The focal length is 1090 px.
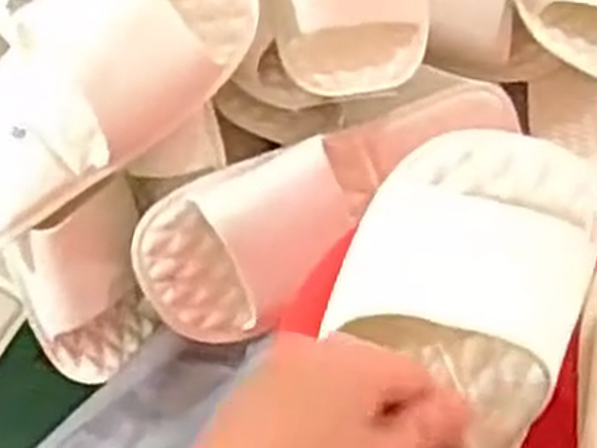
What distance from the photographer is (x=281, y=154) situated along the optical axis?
0.68 m

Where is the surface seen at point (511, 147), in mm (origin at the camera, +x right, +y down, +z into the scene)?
(102, -37, 524)

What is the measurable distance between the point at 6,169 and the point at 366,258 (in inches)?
10.31

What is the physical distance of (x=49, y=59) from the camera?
2.119ft

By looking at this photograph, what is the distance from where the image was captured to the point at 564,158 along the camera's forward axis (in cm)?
52.1

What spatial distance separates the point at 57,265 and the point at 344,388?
34.8 cm

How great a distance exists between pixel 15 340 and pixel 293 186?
22.7cm

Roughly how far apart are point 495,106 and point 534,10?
7.1cm

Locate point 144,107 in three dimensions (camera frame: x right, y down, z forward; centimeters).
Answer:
(-9.0, -6.8, 63.1)

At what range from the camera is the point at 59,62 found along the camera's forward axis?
64.6 centimetres

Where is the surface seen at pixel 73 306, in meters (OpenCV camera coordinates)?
(-0.145, 0.053, 0.704)

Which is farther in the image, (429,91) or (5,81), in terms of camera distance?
(429,91)

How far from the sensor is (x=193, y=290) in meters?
0.70

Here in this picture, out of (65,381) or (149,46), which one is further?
(65,381)

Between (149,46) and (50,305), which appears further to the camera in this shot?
(50,305)

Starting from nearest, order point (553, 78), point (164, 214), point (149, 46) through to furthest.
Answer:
point (149, 46) < point (164, 214) < point (553, 78)

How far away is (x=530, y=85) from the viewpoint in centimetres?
78.0

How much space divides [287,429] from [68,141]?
1.143 feet

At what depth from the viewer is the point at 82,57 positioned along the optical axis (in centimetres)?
64.4

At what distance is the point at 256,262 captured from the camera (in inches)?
27.14

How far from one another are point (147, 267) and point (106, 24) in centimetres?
15.5

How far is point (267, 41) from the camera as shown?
0.70 m

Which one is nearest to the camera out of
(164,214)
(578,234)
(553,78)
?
(578,234)
